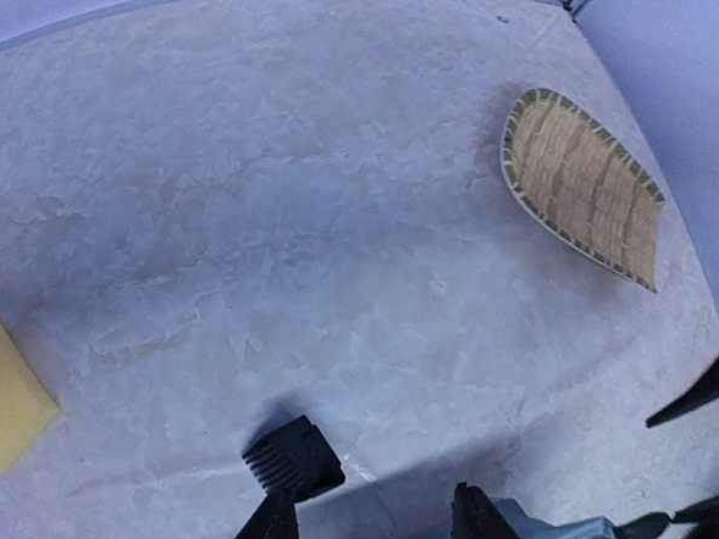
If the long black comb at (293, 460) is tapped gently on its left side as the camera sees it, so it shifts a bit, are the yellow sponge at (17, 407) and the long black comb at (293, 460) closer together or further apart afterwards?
further apart
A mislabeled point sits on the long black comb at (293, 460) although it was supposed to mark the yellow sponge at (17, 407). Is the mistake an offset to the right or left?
right
